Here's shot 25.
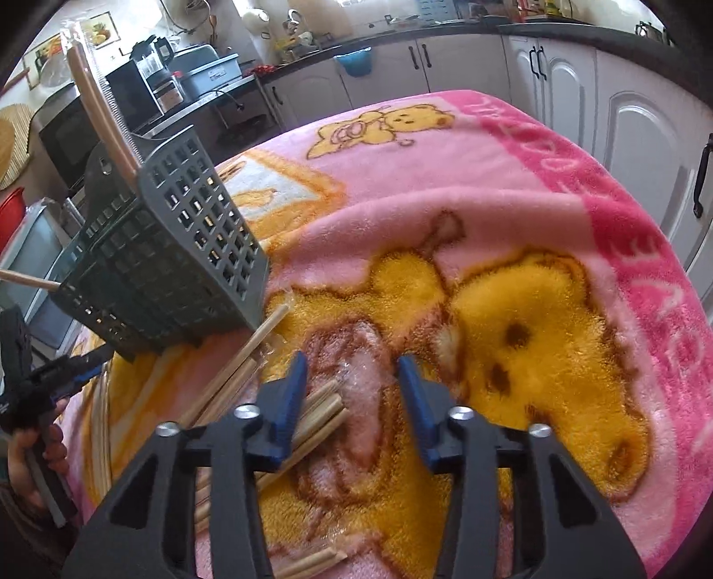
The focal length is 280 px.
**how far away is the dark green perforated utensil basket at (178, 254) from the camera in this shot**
Roughly 114 mm from the viewpoint.

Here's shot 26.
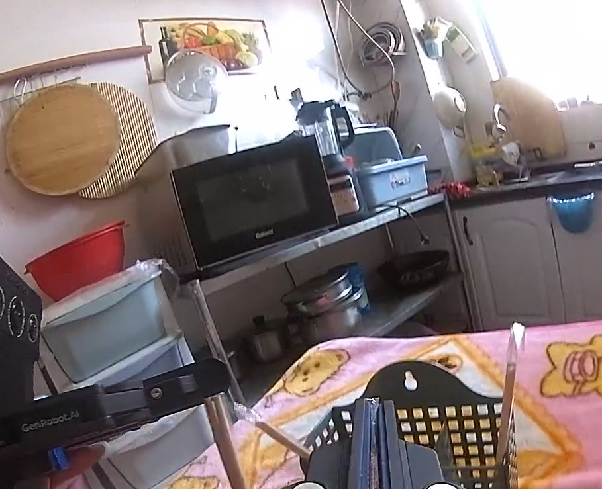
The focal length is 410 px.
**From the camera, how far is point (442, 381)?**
309 mm.

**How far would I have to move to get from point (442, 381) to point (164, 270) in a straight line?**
Looks like 787 mm.

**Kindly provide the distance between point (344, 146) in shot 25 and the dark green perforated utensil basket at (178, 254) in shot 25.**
That's roughly 273 mm.

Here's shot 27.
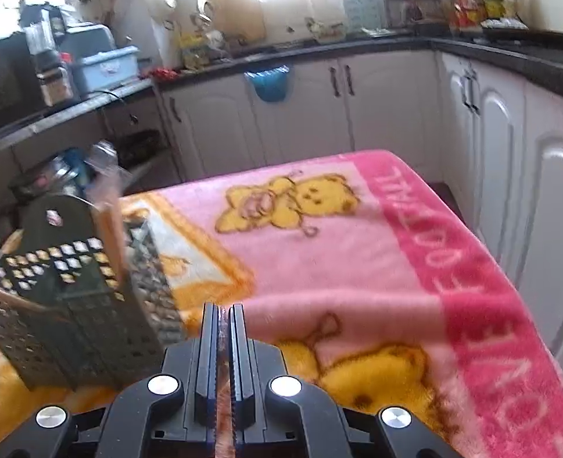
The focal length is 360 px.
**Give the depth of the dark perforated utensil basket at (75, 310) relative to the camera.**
Estimated at 225 mm.

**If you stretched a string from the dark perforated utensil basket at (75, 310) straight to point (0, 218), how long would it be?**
The distance is about 1068 mm.

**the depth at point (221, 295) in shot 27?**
It's about 365 mm away.

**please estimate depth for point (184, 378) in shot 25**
About 161 mm from the camera.

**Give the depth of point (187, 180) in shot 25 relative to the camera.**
119 mm, roughly.

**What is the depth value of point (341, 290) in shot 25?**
About 164 mm.

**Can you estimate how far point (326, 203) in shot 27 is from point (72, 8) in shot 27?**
~1797 mm

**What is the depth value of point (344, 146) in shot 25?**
315 mm.

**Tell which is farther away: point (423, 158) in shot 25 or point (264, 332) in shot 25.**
My answer is point (423, 158) in shot 25.

